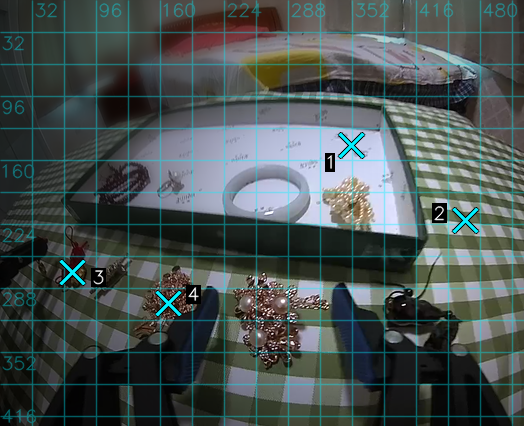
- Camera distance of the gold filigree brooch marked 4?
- 135 millimeters
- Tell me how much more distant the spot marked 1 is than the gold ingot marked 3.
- 82 millimeters
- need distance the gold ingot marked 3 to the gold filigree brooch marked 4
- 116 millimeters
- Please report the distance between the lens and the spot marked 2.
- 151 millimeters
